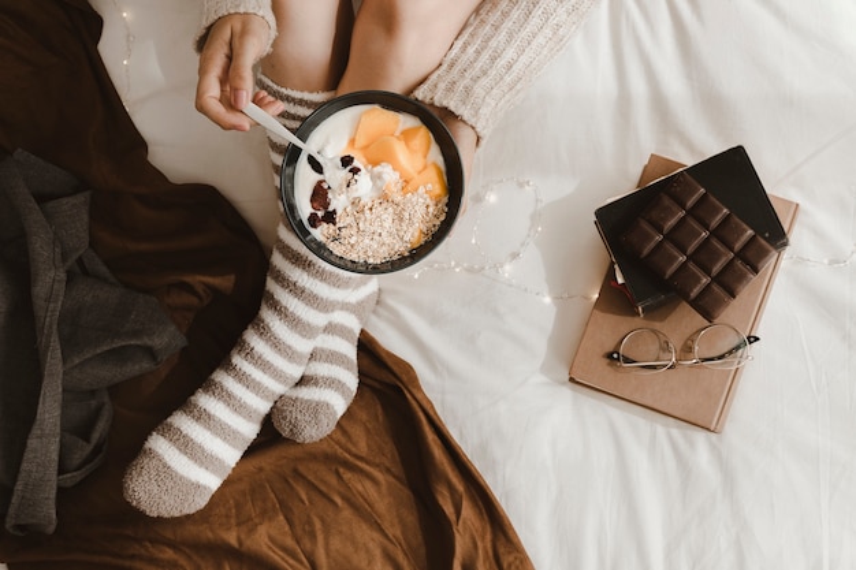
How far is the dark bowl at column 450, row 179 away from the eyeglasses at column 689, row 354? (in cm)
28.3cm.

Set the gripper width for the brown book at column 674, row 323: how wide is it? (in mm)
152mm.

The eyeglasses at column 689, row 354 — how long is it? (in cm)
13.7cm.

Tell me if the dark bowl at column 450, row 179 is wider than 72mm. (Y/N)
Y.

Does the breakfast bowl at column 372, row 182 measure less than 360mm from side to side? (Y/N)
Y.

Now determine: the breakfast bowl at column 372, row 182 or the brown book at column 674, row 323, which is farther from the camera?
The brown book.

